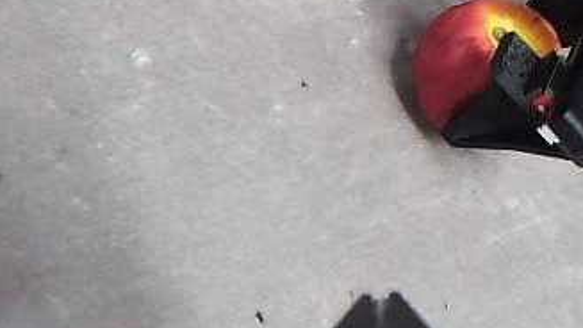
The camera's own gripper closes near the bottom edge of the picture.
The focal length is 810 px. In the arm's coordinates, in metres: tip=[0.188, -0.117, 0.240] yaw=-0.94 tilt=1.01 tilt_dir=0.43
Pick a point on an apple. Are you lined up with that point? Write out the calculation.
Apple: pixel (462, 45)
Going straight down, the gripper lands: below the picture
Offset right in the picture ≈ 0.088 m
Offset up in the picture ≈ 0.207 m
Picture right, in the arm's axes = (cos(yaw), sin(yaw)) = (cos(-0.94), sin(-0.94)) = (0.590, -0.808)
Picture up, in the arm's axes = (-sin(yaw), cos(yaw)) = (0.808, 0.590)
Move = offset right * picture right + offset up * picture up = 0.088 * (0.590, -0.808) + 0.207 * (0.808, 0.590) = (0.219, 0.051) m
New position = tip + move = (0.188, -0.117) + (0.219, 0.051) = (0.407, -0.066) m
Length of the move = sqrt(0.219^2 + 0.051^2) = 0.225 m
Lined up (within 0.02 m)? 0.225 >= 0.02, so no
